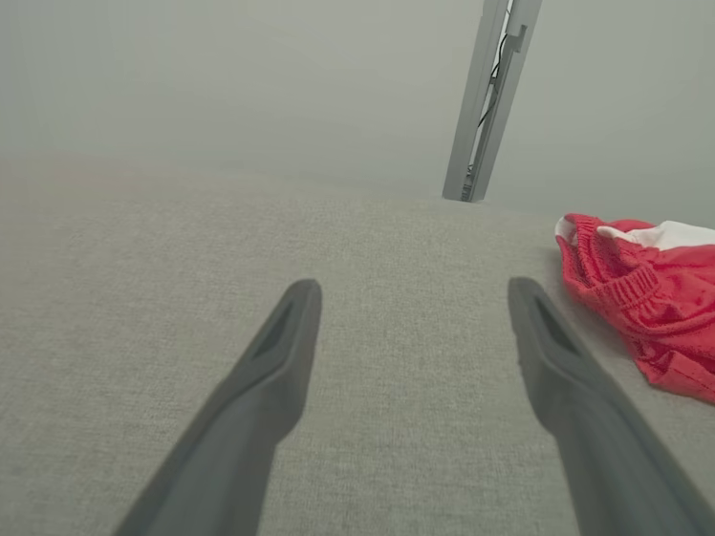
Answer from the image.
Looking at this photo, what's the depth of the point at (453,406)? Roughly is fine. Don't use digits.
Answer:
twenty-two centimetres
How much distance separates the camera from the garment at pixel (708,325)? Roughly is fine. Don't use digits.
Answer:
twenty-four centimetres
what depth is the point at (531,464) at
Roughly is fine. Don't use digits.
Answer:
twenty centimetres
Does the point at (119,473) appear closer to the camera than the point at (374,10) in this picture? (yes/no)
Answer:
yes
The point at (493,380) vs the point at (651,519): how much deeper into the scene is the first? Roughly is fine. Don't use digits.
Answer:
eighteen centimetres
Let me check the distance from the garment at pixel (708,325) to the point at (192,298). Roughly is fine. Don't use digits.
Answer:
twenty-nine centimetres
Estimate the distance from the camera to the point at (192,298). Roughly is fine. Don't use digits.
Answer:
twenty-seven centimetres
